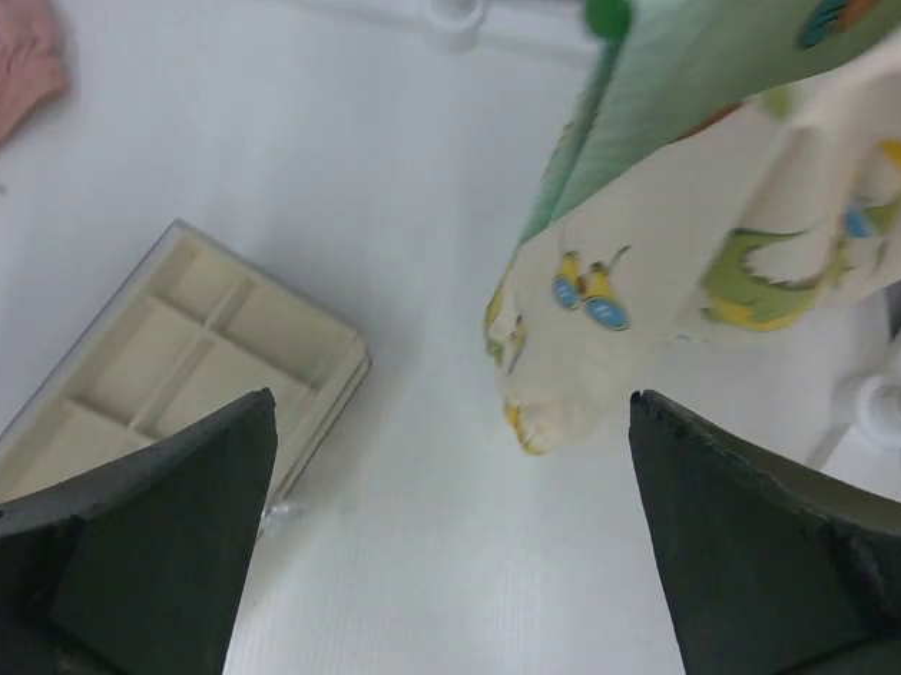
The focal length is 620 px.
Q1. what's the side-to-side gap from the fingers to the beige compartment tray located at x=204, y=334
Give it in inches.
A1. 5.9 left

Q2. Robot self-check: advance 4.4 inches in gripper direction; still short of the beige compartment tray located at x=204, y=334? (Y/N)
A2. Y.

